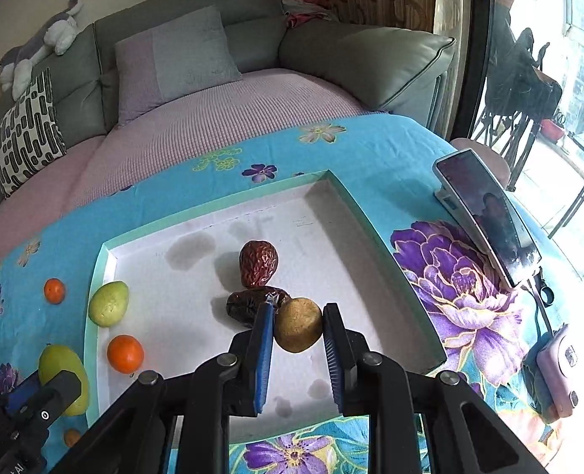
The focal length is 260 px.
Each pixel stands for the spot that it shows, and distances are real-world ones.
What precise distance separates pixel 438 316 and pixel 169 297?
0.819 ft

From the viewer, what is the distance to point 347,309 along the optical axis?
20.4cm

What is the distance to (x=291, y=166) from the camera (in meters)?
0.344

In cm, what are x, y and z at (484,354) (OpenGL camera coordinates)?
(16.3, -9.8, -15.6)

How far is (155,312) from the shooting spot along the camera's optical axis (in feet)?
0.716

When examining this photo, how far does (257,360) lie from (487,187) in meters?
0.285

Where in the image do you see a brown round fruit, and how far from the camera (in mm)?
(298,325), 110 mm

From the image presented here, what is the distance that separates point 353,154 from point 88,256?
0.407 metres

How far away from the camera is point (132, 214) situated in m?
0.320

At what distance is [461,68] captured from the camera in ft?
2.069

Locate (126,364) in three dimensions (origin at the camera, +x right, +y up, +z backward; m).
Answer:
(-0.138, -0.104, -0.162)

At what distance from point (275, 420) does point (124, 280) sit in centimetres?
22.0

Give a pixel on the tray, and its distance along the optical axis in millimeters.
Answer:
(339, 259), 238 millimeters

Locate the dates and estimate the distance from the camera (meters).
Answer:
(258,269), 0.212 meters

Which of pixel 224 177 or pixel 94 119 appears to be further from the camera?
pixel 94 119

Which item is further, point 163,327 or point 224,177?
point 224,177

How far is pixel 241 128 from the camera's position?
0.455 m

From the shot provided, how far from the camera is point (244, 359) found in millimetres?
80

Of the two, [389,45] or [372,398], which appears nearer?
[372,398]

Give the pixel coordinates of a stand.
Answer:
(451, 205)

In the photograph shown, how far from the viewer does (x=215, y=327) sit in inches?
8.06
